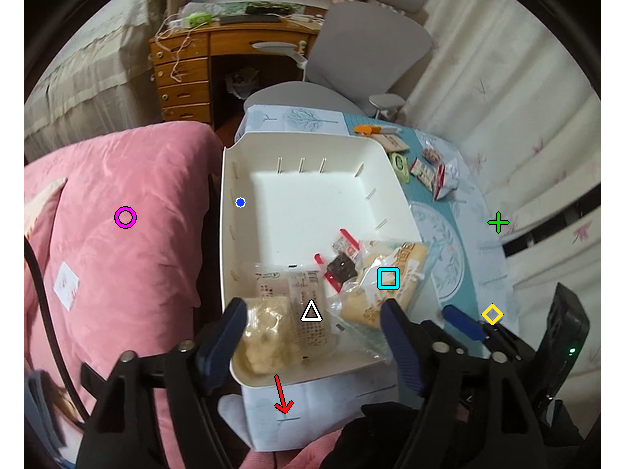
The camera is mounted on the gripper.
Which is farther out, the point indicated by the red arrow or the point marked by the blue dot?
point marked by the blue dot
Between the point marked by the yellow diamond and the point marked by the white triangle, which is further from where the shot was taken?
point marked by the yellow diamond
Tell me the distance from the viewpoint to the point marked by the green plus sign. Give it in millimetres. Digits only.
467
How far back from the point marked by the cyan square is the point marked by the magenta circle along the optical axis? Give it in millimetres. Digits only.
160
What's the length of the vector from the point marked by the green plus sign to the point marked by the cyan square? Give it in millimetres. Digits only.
517
